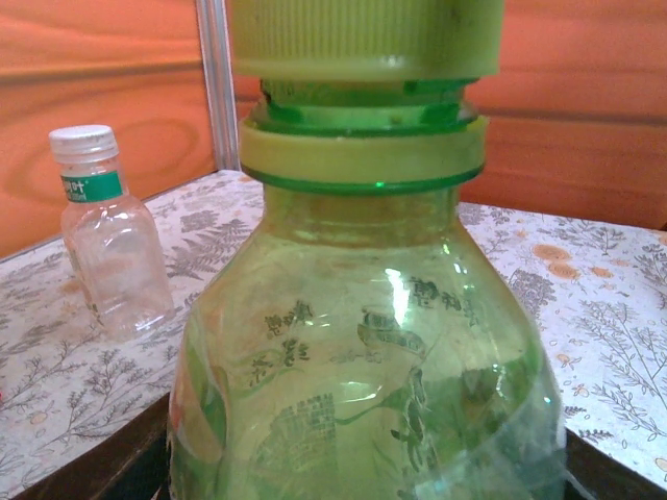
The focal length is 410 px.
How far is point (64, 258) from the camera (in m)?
0.452
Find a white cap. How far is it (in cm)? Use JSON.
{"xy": [84, 143], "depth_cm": 26.9}
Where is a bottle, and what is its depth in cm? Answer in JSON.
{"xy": [109, 231], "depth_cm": 29.3}
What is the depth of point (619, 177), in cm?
54.7
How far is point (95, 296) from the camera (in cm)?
30.6
